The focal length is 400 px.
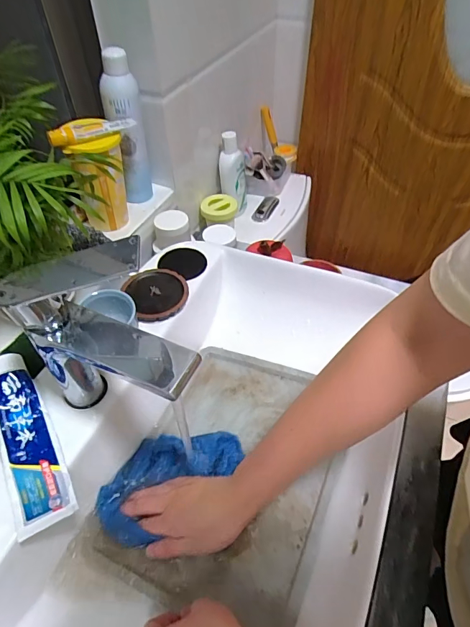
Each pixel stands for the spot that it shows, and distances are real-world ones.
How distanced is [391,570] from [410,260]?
1020 mm

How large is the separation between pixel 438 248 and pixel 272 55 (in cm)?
70.4

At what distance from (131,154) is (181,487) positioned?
537 millimetres

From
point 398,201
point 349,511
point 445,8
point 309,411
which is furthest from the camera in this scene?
point 398,201

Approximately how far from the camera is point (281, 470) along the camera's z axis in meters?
0.363

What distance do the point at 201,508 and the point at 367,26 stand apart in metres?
1.134

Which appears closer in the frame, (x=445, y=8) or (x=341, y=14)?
(x=445, y=8)

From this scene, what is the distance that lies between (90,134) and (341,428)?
517 millimetres

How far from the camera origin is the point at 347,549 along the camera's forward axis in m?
0.379

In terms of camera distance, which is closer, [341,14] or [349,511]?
[349,511]

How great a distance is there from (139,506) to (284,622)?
18.3 centimetres

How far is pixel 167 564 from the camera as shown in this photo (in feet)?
1.380

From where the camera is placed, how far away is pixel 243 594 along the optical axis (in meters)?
0.393

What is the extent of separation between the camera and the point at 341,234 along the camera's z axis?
4.226ft

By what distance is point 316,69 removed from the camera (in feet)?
3.375

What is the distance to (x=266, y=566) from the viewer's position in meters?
0.405

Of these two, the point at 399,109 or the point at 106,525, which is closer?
the point at 106,525

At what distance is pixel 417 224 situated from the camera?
1.167 meters

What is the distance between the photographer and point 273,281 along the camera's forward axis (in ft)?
1.976

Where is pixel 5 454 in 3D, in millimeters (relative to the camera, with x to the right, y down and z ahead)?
(-230, 141, 403)

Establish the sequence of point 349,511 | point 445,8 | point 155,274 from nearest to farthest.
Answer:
point 349,511 < point 155,274 < point 445,8

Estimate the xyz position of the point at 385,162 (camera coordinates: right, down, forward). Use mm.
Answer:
(413, -413, 1100)

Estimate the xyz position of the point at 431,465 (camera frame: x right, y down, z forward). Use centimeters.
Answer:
(22.6, 17.4, 46.0)
